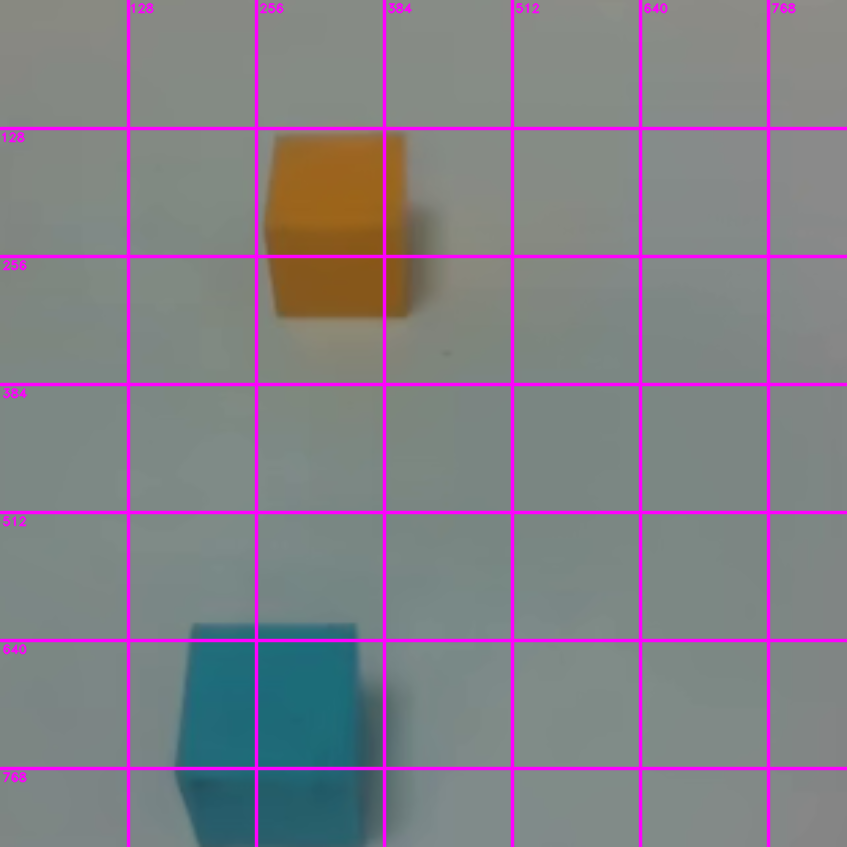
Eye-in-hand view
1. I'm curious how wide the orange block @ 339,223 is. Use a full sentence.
The true width of the orange block @ 339,223 is 4cm.
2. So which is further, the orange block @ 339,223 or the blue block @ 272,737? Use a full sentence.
Comparing how far the orange block @ 339,223 and the blue block @ 272,737 are from the camera, the farther is the orange block.
